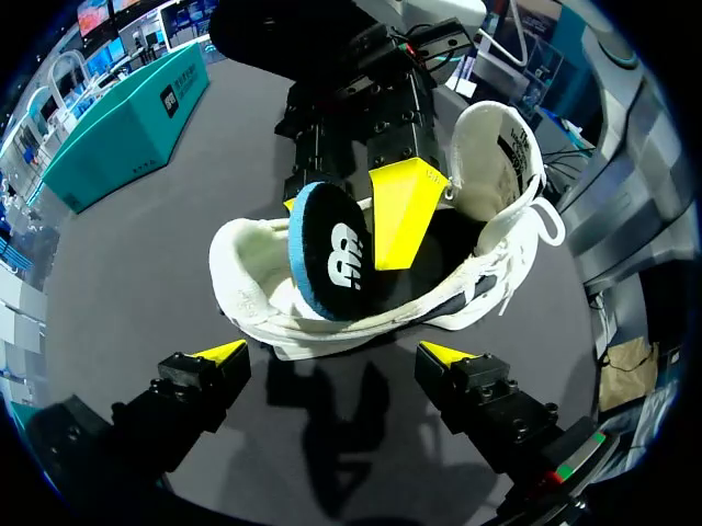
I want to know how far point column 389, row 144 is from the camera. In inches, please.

In camera coordinates, point column 389, row 144 has a depth of 3.1 inches.

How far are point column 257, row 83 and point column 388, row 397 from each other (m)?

distance from point column 257, row 83 to point column 388, row 397 is roughly 0.592 meters

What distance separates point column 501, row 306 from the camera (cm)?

The z-distance from the camera to point column 501, row 306 is 20.1 centimeters.

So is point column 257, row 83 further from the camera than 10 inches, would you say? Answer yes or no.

Yes.

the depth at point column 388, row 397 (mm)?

The range from the camera to point column 388, row 397 is 168 millimeters.

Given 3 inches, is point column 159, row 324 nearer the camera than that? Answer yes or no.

No.

